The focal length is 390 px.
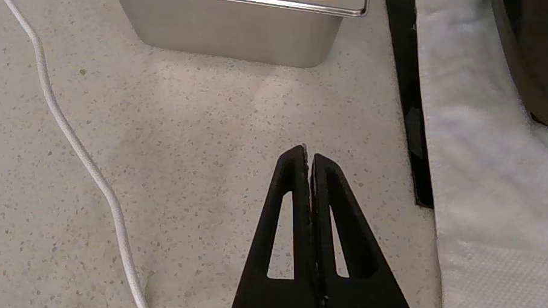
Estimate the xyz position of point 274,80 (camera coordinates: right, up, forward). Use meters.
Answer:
(0.001, 0.074, 0.405)

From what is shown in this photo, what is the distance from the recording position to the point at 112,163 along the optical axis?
330 mm

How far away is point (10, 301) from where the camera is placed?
260 mm

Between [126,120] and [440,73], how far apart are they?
1.047ft

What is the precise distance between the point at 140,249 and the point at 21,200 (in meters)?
0.107

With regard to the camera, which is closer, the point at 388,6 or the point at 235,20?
the point at 235,20

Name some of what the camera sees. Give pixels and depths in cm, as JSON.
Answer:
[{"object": "counter", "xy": [0, 209], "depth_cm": 29.8}]

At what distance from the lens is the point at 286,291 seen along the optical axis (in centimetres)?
8.1

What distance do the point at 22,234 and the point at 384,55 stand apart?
1.266 feet

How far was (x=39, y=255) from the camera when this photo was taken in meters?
0.280

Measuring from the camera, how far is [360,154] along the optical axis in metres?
0.361

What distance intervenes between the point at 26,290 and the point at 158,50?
25.8cm

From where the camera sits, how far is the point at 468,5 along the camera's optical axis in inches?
19.19

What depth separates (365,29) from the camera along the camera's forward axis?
0.467 metres

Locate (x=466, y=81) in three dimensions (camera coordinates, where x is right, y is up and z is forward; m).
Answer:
(0.198, 0.075, 0.415)

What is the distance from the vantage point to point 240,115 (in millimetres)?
374

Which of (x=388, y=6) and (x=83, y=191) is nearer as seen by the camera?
(x=83, y=191)

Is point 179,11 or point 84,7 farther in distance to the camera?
point 84,7
